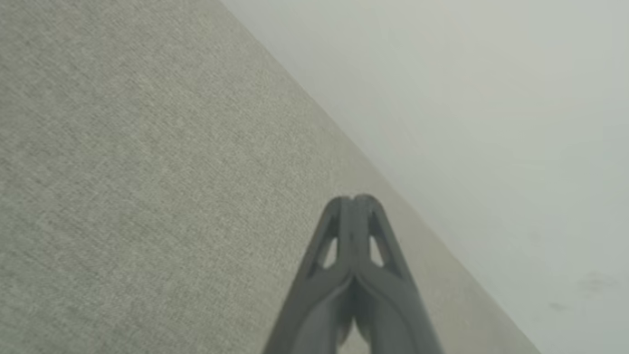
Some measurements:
The spot at (201, 271): more than 4 inches from the lens or not?
=> Yes.
Can you tell how much farther the camera is from the spot at (363, 75) than from the spot at (195, 196), in inches?
=> 15.5
Out of the spot at (447, 129) and the spot at (160, 342), which one is the farther away?
=> spot at (447, 129)
